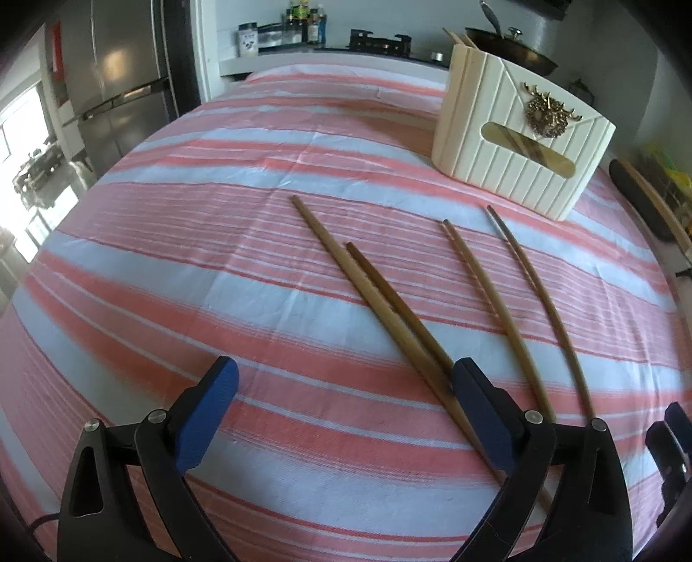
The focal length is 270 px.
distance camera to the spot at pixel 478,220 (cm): 18
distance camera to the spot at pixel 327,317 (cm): 13
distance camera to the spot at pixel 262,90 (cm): 38
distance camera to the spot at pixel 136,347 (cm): 11
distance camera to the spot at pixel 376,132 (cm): 26
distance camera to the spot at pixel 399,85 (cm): 43
